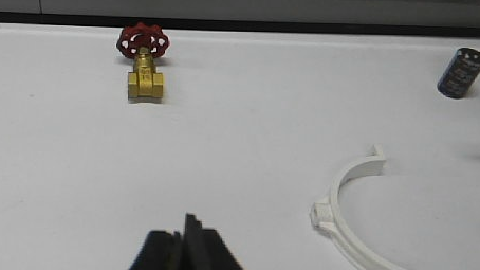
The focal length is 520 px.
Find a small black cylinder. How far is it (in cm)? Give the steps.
Location: (467, 63)
Opposite edges: (449, 64), (472, 80)
Apparent size = sqrt((472 - 449)**2 + (80 - 64)**2) = 28 px
True size ~ 2.8 cm
Distance = focal length * true size / apparent size = 520 * 2.8 / 28 = 52.0 cm
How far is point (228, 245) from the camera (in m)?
0.397
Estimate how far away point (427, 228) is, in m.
0.426
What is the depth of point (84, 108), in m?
0.486
